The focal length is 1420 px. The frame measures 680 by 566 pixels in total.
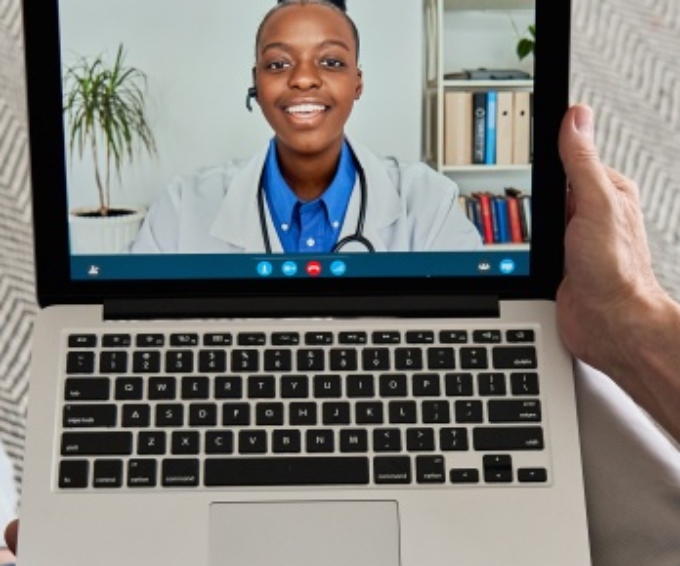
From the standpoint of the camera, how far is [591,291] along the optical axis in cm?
109

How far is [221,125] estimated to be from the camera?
111 cm

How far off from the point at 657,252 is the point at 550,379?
0.77 meters

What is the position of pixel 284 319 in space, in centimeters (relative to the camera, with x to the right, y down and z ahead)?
(-4, 3, 112)

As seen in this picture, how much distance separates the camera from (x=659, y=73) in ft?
6.55

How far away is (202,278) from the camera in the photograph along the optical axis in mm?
1124

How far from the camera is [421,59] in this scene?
3.61 ft

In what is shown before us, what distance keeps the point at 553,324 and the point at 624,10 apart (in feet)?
3.52

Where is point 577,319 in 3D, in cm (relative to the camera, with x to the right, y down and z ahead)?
(18, 3, 109)

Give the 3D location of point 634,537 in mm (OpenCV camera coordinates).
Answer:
(211, 183, 1008)

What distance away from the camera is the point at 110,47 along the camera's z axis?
108cm

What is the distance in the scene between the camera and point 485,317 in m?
1.12

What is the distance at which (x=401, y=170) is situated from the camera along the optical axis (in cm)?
112

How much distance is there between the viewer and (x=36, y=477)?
1034mm

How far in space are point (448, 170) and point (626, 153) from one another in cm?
86

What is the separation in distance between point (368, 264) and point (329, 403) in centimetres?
12

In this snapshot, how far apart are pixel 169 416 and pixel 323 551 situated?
0.53 ft

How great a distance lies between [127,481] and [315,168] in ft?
0.92
